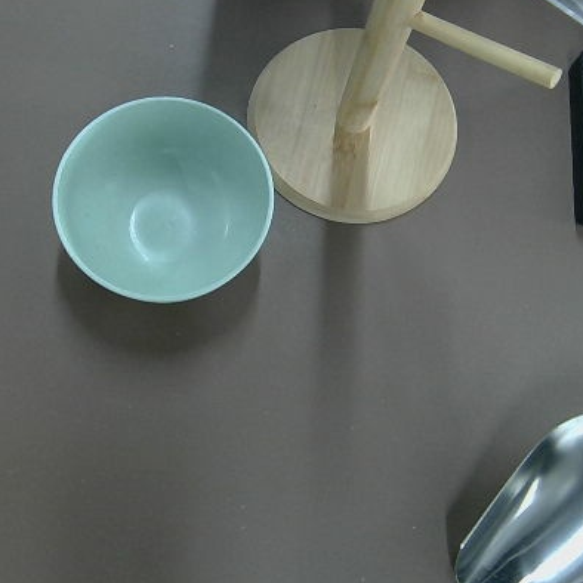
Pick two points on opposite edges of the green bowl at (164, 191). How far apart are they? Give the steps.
Actual size ~ 13.3 cm
Edge pixels: (52, 200), (273, 200)
Size in pixels = 273 - 52 = 221 px
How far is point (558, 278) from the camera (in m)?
0.468
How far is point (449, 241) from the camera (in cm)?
47.4
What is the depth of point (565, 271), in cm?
47.0
